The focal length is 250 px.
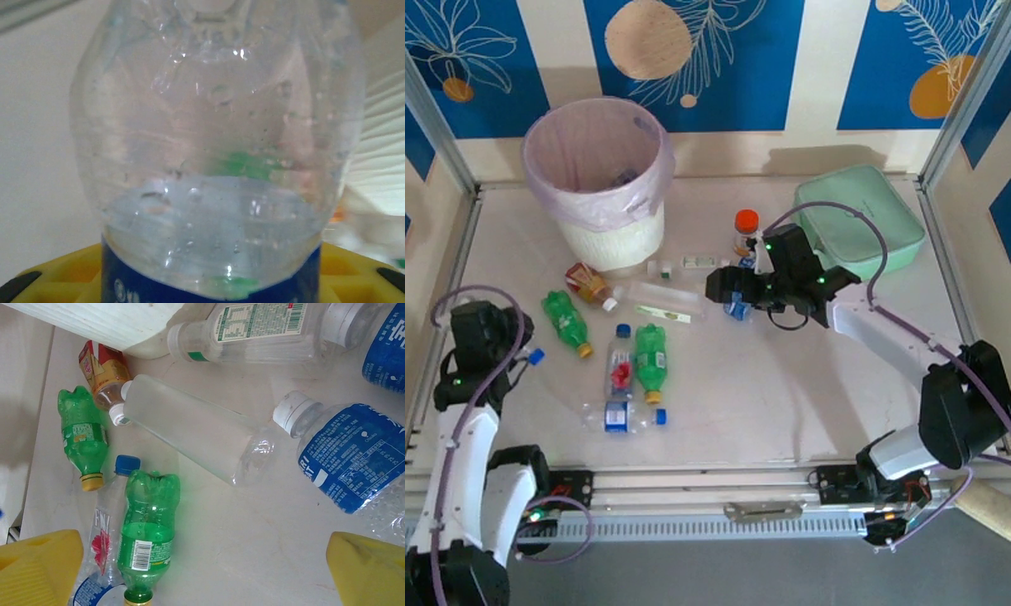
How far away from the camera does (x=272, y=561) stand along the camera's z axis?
22.7 centimetres

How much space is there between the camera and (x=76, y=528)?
1.424 feet

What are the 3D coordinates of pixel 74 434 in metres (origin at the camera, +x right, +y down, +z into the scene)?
(-0.182, -0.029, 0.354)

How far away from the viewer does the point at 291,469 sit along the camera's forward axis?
0.224 m

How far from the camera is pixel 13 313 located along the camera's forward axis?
1.788 ft

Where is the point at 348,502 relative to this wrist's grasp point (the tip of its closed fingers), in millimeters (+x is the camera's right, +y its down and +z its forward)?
(88, -4, 56)

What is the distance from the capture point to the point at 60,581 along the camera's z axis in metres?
0.082

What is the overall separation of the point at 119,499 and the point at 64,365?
38.3 centimetres

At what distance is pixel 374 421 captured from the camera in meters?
0.145

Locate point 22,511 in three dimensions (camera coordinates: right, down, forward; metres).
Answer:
(-0.461, 0.146, 0.635)

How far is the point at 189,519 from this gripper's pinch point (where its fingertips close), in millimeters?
199

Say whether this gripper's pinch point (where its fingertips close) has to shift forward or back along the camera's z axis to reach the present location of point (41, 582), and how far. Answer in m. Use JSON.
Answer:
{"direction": "back", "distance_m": 0.021}

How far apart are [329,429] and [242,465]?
6.9 centimetres

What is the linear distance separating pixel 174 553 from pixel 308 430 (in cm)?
21.3

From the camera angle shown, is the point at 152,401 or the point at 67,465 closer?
the point at 152,401

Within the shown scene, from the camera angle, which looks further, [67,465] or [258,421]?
[67,465]

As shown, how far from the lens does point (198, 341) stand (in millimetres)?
242

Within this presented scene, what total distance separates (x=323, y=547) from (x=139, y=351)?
0.303m

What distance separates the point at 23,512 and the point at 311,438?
72.5 centimetres

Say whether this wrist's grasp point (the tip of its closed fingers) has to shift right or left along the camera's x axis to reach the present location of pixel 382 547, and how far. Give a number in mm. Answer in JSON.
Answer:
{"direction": "right", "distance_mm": 55}

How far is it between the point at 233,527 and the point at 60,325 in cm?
28.0

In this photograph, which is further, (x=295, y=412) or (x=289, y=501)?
(x=289, y=501)

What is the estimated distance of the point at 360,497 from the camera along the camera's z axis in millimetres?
142

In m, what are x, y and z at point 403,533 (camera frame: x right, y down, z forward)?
(0.108, 0.042, 0.131)

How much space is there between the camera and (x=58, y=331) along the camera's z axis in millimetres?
549

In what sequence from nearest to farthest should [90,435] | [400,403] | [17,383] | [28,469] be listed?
[400,403], [90,435], [17,383], [28,469]

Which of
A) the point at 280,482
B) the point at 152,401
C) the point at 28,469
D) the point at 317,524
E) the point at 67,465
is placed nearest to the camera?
the point at 317,524
